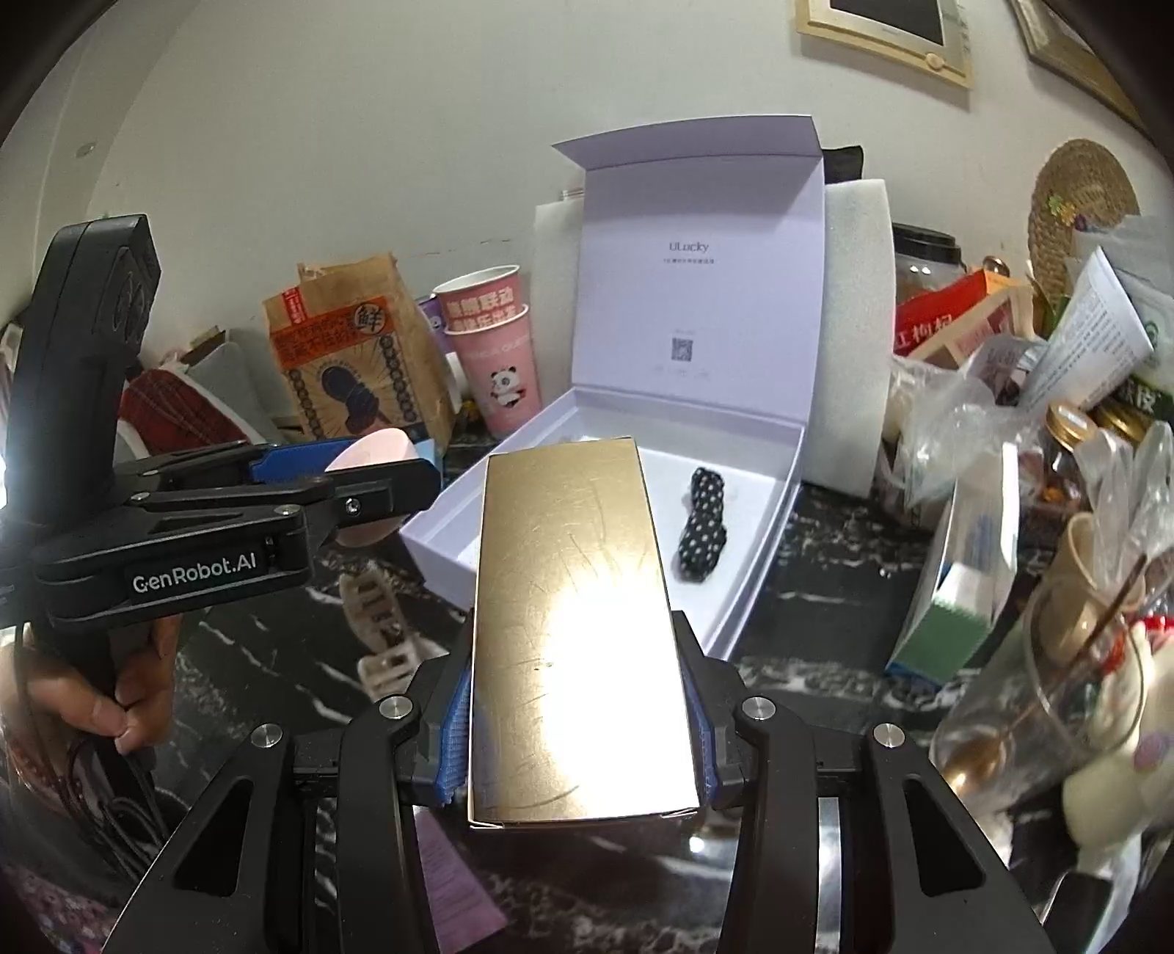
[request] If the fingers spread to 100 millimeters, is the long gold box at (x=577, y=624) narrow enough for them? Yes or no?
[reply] yes
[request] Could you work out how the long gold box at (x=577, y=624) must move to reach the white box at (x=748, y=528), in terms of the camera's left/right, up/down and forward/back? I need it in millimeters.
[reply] right by 127 millimeters / up by 6 millimeters / forward by 226 millimeters
